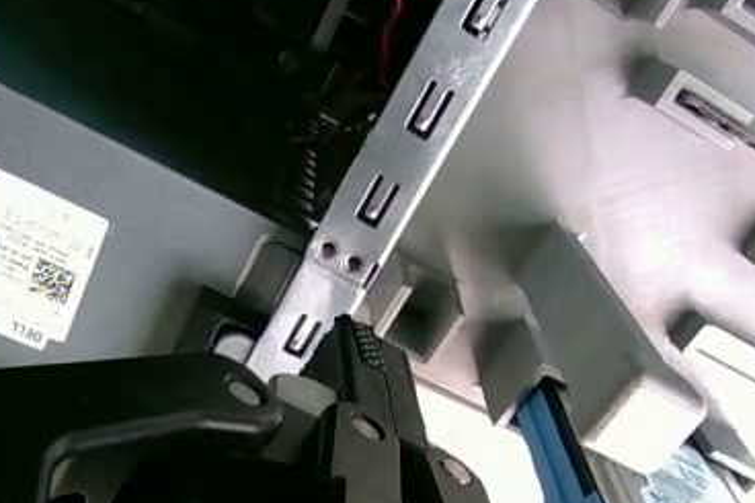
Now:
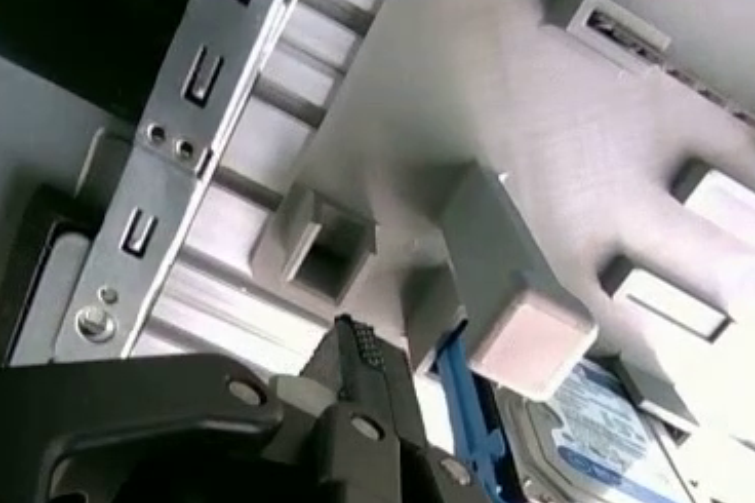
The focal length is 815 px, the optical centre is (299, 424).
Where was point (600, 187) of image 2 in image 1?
[673, 247]
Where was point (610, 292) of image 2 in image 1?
[680, 347]
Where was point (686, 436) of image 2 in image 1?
[753, 484]
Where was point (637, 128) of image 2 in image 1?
[712, 192]
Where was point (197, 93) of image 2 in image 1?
[370, 214]
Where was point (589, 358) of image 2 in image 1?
hidden
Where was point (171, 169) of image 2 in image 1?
[338, 279]
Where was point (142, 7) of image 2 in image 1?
[244, 80]
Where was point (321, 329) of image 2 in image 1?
hidden
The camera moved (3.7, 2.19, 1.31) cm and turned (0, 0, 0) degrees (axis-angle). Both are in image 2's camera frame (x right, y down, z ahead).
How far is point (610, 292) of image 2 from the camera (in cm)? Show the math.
In image 1: (680, 347)
Lens distortion: small
Corrected for the turn = (680, 347) rotated by (0, 0, 0) degrees = (680, 347)
Shift in x = 680 - 610 = 70 px
Pixels from centre = 680 - 299 = 381 px
Depth = (focal length * move right - pixels from centre * move ahead) / shift = (815 * 3.7 - 381 * 1.31) / 70 = (3015.5 - 499.11) / 70 = 2516.39 / 70 = 35.9 cm
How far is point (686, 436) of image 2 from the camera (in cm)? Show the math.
In image 1: (753, 484)
Lens distortion: small
Corrected for the turn = (753, 484) rotated by (0, 0, 0) degrees = (753, 484)
Shift in x = 753 - 686 = 67 px
Pixels from centre = 753 - 299 = 454 px
Depth = (focal length * move right - pixels from centre * move ahead) / shift = (815 * 3.7 - 454 * 1.31) / 67 = (3015.5 - 594.74) / 67 = 2420.76 / 67 = 36.1 cm
